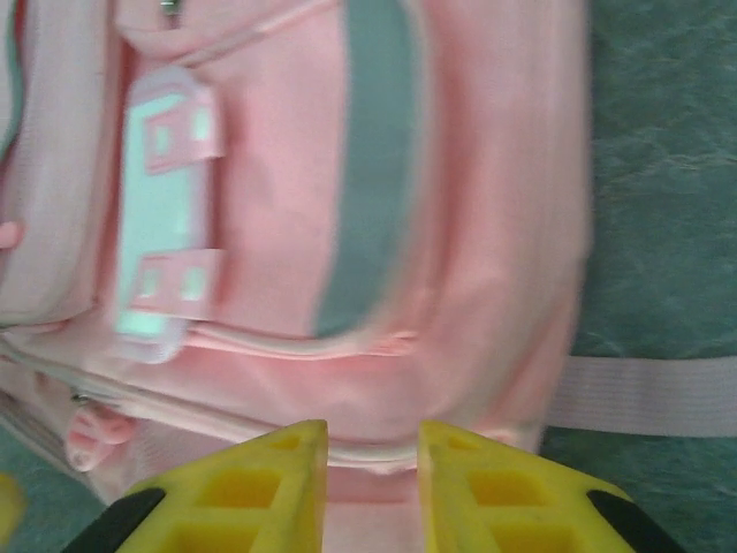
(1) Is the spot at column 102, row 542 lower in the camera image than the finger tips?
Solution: yes
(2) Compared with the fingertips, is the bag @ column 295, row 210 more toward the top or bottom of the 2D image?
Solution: top
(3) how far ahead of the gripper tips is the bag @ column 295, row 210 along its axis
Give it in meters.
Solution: 0.076 m
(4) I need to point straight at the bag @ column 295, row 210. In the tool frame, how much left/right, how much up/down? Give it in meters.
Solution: left: 0.026 m; up: 0.025 m
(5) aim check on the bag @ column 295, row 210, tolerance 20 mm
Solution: no
